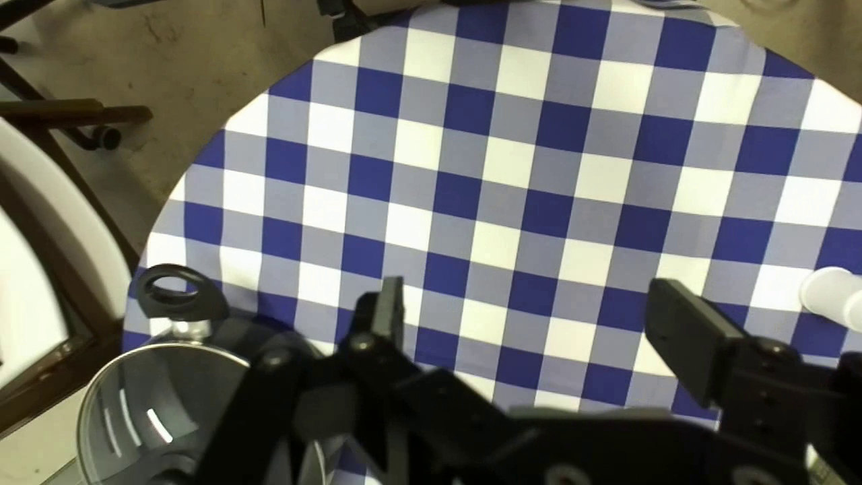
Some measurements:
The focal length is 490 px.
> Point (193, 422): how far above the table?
Its height is 10.2cm.
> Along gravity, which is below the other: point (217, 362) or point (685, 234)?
It's point (685, 234).
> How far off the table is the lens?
The camera is at 47.0cm.
